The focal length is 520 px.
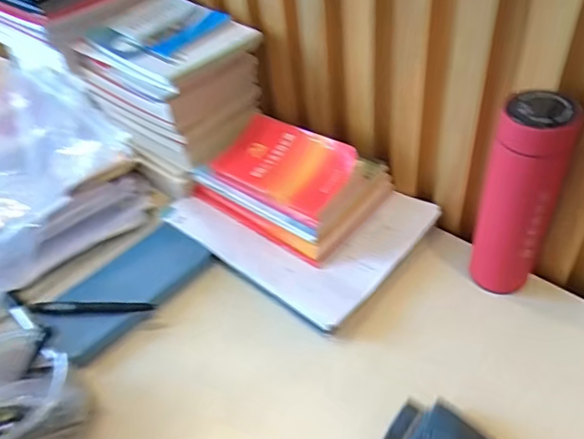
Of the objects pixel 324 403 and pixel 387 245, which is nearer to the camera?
pixel 324 403

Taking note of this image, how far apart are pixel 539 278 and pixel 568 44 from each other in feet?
0.864

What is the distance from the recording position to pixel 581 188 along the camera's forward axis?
499mm

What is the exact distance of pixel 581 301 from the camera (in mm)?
549

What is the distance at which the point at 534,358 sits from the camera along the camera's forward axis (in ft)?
1.695

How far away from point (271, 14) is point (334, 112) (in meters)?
0.145

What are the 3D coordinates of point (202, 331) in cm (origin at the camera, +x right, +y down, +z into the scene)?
(-10.1, 12.6, 58.5)

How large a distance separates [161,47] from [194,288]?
0.309 metres

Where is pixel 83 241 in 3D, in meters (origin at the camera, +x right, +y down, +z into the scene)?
(-0.278, 0.029, 0.693)

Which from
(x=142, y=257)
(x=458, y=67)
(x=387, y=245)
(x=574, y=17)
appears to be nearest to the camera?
(x=574, y=17)

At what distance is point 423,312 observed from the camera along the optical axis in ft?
1.893

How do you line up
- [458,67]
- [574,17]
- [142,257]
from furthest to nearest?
[142,257], [458,67], [574,17]

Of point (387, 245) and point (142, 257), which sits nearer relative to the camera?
point (387, 245)

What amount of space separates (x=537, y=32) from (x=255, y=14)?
0.355 metres

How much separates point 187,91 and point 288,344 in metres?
0.336

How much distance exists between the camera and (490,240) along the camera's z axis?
546mm

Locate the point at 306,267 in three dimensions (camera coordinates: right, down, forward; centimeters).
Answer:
(1.7, 5.8, 62.0)

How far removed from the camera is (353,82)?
628mm

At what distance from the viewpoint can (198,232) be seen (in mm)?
678

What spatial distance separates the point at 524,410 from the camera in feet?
1.603

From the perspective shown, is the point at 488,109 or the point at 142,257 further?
the point at 142,257

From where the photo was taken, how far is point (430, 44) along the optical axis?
52.5 cm

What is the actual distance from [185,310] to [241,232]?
0.127 meters
